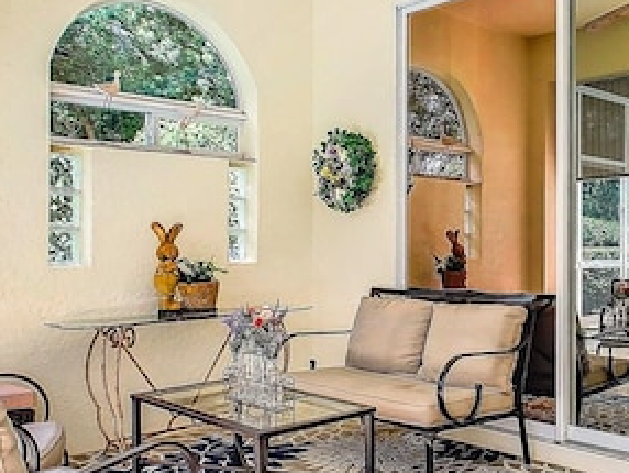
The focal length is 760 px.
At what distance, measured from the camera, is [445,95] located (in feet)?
16.7

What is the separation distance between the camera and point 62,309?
4700 millimetres

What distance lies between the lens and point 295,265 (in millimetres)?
5608

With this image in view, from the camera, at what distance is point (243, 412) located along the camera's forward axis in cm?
337

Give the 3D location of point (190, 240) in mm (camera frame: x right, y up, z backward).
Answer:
(-759, -33, -5105)

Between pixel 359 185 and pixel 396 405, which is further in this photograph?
pixel 359 185

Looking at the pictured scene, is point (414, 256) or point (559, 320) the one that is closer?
point (559, 320)

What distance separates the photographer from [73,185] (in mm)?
4881

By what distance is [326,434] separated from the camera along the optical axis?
4725 millimetres

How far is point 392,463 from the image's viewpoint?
409 cm

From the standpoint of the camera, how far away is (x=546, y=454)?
3999 mm

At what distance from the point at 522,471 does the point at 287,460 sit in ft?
4.22

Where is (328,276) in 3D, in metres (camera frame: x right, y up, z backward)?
(0.13, -0.29, -5.57)

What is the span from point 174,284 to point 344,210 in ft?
4.07

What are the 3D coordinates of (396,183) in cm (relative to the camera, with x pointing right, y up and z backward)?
(57, 35, -508)

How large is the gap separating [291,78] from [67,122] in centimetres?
156

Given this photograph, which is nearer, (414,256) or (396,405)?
(396,405)

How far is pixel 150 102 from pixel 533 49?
2.41 meters

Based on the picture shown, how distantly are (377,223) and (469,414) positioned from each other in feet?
6.06

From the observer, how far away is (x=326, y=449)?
442 centimetres

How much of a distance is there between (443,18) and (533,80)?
86 cm
